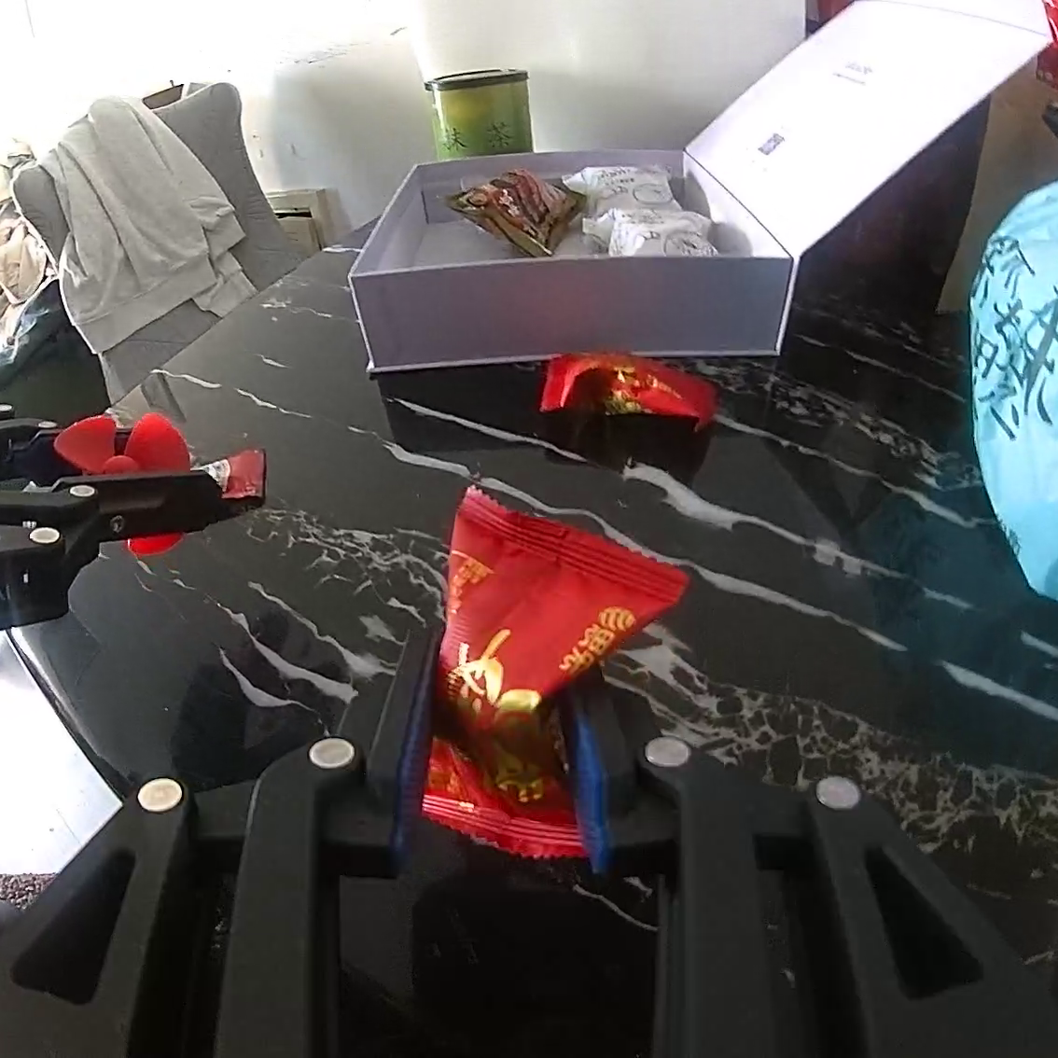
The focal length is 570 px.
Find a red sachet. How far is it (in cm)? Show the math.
Pixel: (580, 382)
Edges: (545, 379), (715, 397)
Size in pixels = √((715 - 545)² + (397 - 379)²) = 171 px
Physical size ≈ 7.8 cm
Distance = focal length · physical size / size in pixels = 570 · 7.8 / 171 = 26.0 cm
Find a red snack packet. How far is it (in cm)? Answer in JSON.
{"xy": [544, 596], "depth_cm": 10.8}
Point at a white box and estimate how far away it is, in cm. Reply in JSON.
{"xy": [751, 171], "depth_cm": 29.6}
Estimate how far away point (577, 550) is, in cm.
11.3
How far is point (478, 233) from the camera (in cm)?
41.8
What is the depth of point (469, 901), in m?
0.129
